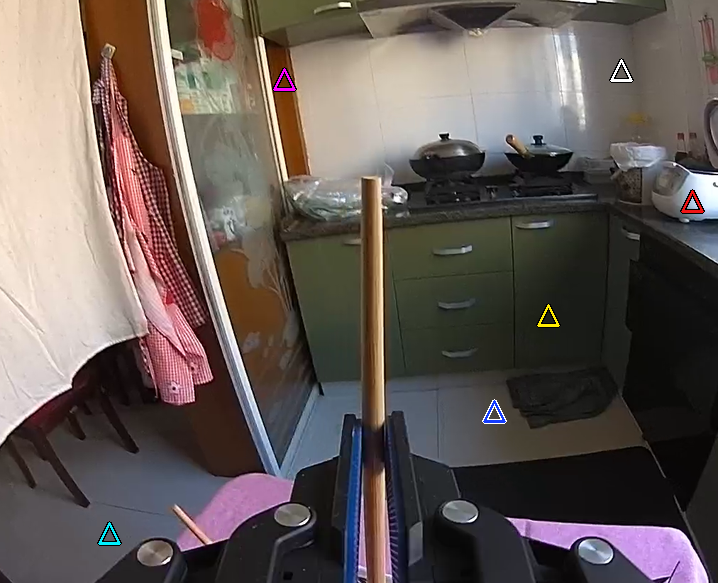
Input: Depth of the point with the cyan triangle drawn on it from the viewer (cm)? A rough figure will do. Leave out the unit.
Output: 127
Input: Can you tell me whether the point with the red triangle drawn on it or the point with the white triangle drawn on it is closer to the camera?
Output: point with the red triangle drawn on it
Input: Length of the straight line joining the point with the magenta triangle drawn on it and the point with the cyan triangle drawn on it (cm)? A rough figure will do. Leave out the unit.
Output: 207
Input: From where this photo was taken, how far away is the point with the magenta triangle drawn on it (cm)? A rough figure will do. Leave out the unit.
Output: 187
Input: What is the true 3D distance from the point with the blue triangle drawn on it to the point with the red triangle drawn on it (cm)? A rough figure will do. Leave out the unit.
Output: 111
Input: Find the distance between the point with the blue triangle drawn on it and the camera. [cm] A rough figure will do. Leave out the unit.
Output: 167
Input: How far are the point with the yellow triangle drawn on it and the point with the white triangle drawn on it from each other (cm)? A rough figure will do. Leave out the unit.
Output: 134
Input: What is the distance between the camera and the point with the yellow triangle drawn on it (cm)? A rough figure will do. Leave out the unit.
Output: 166
